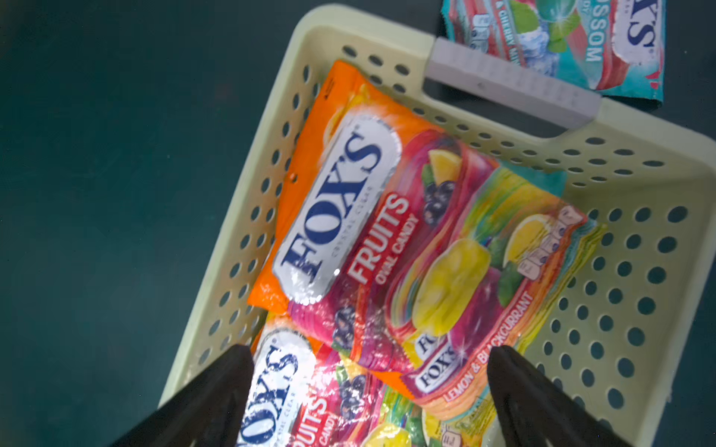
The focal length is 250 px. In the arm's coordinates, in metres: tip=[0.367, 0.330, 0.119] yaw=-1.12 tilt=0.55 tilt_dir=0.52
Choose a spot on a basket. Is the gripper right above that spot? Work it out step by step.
Basket: pixel (640, 165)
Spot straight below the gripper: (369, 330)
Error right in the picture: about 0.145 m
Error up in the picture: about 0.082 m
Picture right, in the arm's axes = (cos(yaw), sin(yaw)) = (cos(-1.12), sin(-1.12)) = (0.436, -0.900)
Picture up, in the arm's axes = (-sin(yaw), cos(yaw)) = (0.900, 0.436)
Move = error right * picture right + error up * picture up = 0.145 * (0.436, -0.900) + 0.082 * (0.900, 0.436) = (0.137, -0.095) m
Goal = tip + move = (0.367, 0.330) + (0.137, -0.095) = (0.504, 0.235) m
Distance to move = sqrt(0.137^2 + (-0.095)^2) = 0.167 m
Lined up (within 0.02 m)? 0.167 >= 0.02, so no
